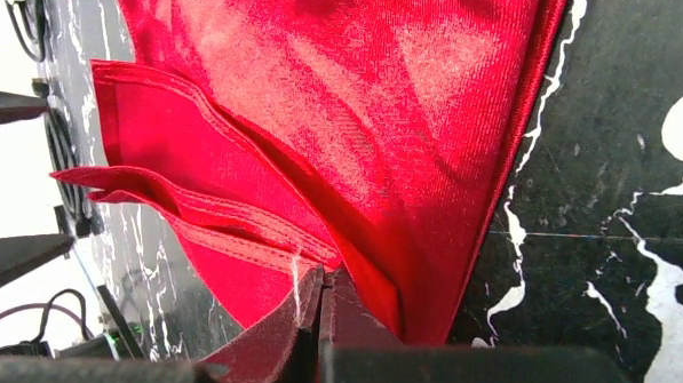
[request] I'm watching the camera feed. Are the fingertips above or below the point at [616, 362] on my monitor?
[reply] above
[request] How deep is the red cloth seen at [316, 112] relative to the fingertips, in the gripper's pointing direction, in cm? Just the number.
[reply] 3.7
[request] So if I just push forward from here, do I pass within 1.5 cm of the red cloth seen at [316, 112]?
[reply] nope
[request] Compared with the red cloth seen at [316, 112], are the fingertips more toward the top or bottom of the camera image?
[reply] bottom
